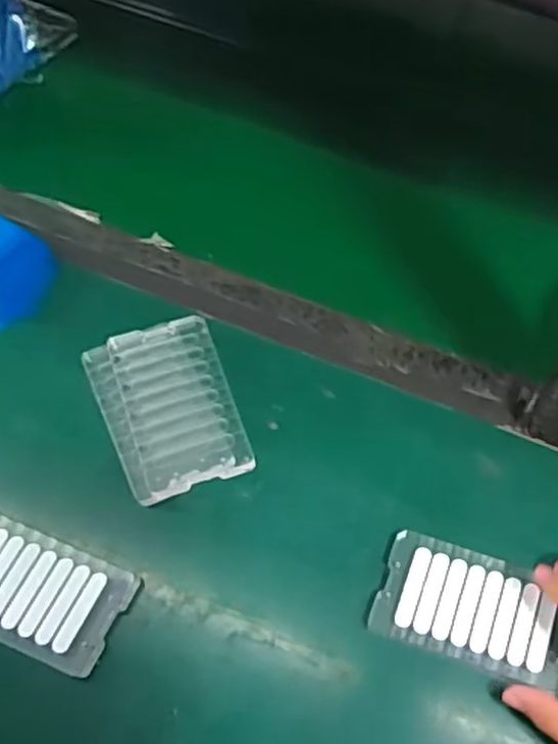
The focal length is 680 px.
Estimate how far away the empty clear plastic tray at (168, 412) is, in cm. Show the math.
Edge pixels: (130, 331), (188, 492)
Physical span ≈ 11.5 cm
Span in the image = √((188 − 130)² + (492 − 331)²) = 171 px
Distance from the camera = focal length × physical span ÷ span in the image = 680 × 11.5 ÷ 171 = 45.7 cm
